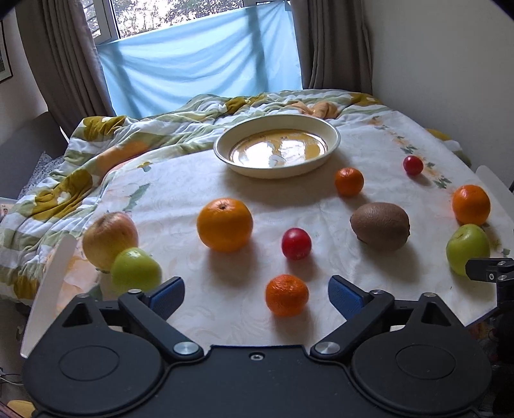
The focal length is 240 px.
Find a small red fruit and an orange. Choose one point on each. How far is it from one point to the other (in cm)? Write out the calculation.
Small red fruit: at (297, 244), depth ≈ 21.7 cm
Orange: at (224, 222), depth ≈ 22.1 cm
Difference in the image plane ≈ 7.0 cm
Depth difference = 22.1 − 21.7 = 0.4 cm
Straight-line distance = √(difference in the image plane² + depth difference²) = √(7.0² + 0.4²) = 7.0 cm
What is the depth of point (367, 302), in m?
0.10
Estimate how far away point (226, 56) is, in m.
1.22
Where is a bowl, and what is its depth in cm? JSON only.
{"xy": [273, 145], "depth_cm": 38.2}
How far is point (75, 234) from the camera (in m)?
0.62
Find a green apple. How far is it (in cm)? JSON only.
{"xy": [132, 270], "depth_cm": 19.4}
